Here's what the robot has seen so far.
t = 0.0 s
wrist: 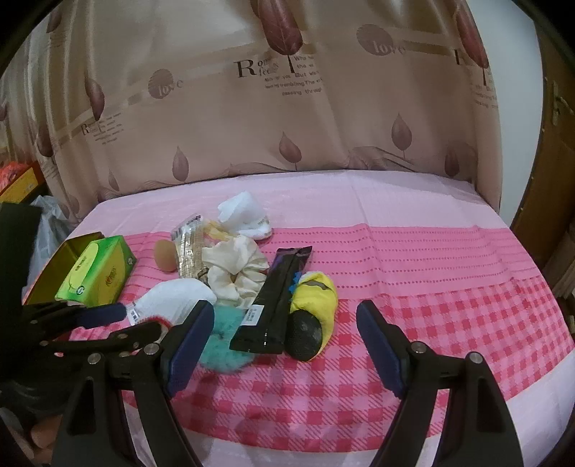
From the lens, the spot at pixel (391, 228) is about 311 mm away.
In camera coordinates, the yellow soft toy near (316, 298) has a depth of 198 mm.
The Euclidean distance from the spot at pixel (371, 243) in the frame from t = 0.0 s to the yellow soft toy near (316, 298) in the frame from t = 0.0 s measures 134 mm.
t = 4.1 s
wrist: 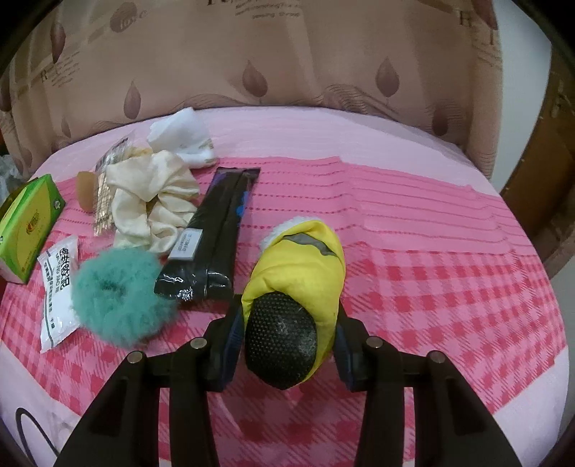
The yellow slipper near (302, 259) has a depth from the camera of 103 mm.
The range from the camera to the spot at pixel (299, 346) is 88 mm.
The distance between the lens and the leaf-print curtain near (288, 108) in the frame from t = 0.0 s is 381 mm.
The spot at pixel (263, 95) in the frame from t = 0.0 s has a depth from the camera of 376 mm.
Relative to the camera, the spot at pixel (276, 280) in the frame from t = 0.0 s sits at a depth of 227 mm.
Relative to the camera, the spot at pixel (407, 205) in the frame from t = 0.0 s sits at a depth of 352 mm.
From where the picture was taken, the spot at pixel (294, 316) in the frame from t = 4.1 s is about 92 mm away.
